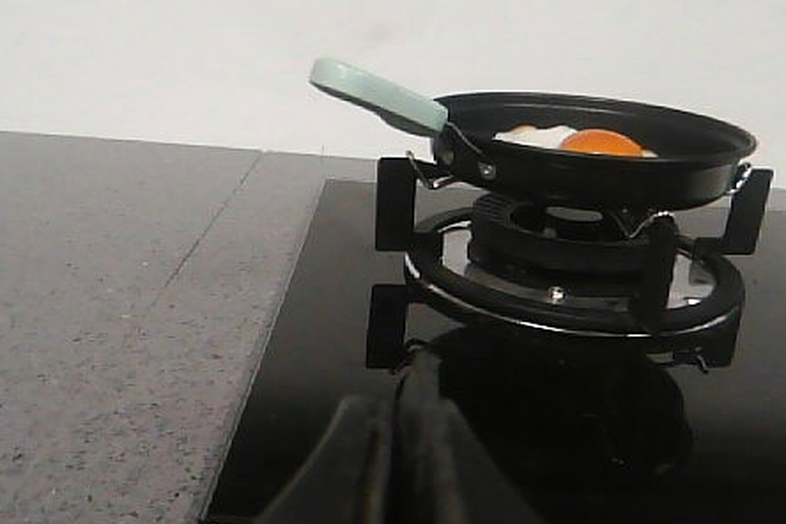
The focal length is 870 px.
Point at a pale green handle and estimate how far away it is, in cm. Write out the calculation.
Location: (408, 110)
Opposite edges: (311, 69), (443, 126)
Size in the image = √((443 - 311)² + (126 - 69)²) = 144 px
Actual size ≈ 6.1 cm
Distance from the camera = focal length × actual size / size in the image = 870 × 6.1 / 144 = 36.9 cm
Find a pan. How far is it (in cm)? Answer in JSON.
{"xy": [694, 167], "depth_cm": 36.9}
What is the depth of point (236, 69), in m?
0.709
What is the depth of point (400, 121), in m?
0.361
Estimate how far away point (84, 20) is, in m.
0.695
